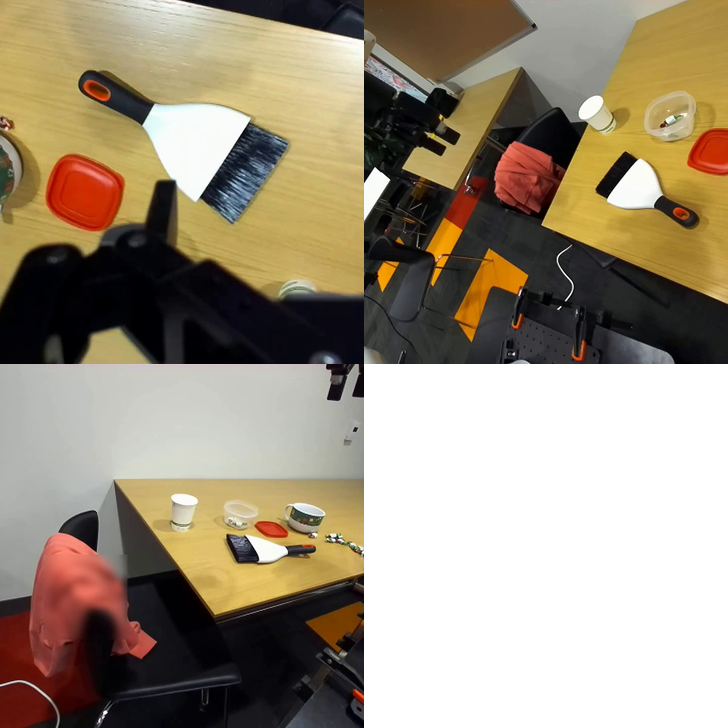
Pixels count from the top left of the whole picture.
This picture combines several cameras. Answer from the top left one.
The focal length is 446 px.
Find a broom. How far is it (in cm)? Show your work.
Pixel: (197, 136)
Endpoints: (85, 72), (263, 184)
Size in the image = √((263 − 85)² + (184 − 72)²) = 210 px
Real size ≈ 29.6 cm
Depth = focal length × real size / size in the image = 446 × 29.6 / 210 = 62.9 cm
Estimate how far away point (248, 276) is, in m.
0.700
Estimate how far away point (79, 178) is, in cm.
67.7
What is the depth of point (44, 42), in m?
0.626
